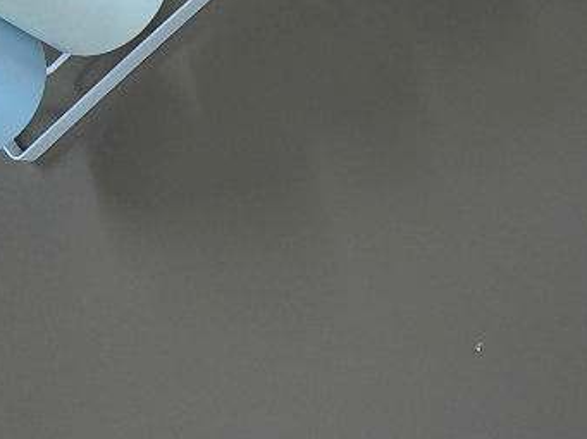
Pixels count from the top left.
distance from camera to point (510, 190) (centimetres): 38.6
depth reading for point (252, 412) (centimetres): 41.6
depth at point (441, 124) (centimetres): 39.4
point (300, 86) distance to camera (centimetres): 41.1
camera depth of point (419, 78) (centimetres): 39.7
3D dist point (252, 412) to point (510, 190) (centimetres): 17.2
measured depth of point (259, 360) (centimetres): 41.6
